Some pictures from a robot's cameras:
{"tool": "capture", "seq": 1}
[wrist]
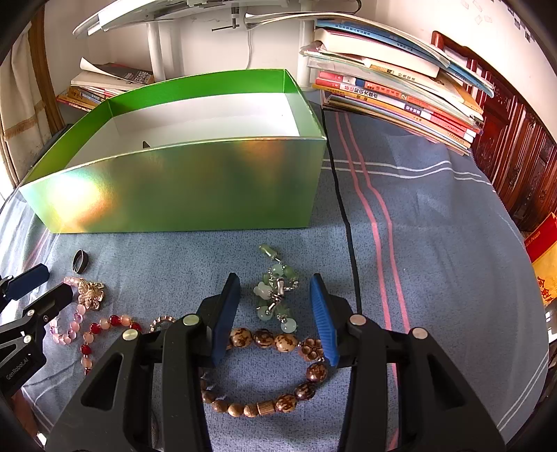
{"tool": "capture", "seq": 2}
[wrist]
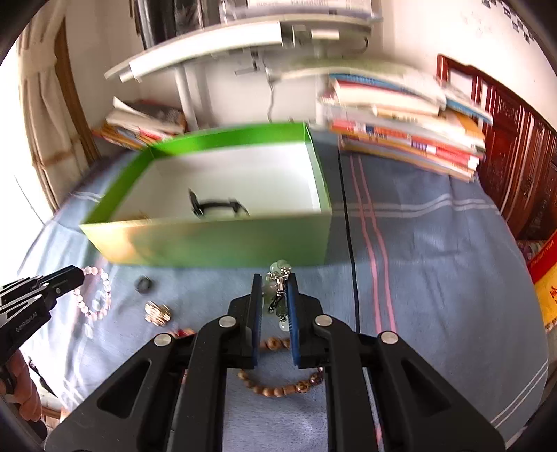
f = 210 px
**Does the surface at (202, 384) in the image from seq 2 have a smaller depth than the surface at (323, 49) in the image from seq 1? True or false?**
true

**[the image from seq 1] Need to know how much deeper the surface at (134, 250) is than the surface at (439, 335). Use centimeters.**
3.9 centimeters

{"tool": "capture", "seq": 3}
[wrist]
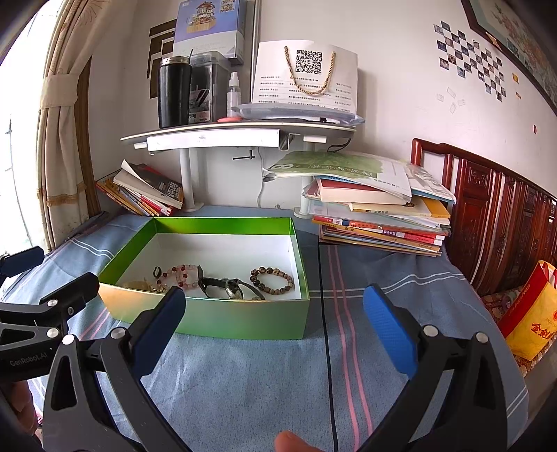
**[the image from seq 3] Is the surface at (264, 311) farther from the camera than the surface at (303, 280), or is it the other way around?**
the surface at (303, 280)

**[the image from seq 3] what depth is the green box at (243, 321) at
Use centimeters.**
22.0 centimeters

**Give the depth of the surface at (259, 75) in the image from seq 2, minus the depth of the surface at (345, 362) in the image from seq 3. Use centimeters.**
25.9 centimeters

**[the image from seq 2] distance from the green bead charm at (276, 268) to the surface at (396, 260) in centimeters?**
14.6 centimeters

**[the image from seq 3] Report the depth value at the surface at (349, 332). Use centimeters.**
23.9 centimeters

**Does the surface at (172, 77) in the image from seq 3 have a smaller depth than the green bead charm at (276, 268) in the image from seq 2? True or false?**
false

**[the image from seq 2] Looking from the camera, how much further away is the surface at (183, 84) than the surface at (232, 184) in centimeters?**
10.5 centimeters

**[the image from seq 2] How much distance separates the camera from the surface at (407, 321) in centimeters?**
15.8 centimeters

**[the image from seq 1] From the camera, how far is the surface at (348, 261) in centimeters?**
14.1 centimeters

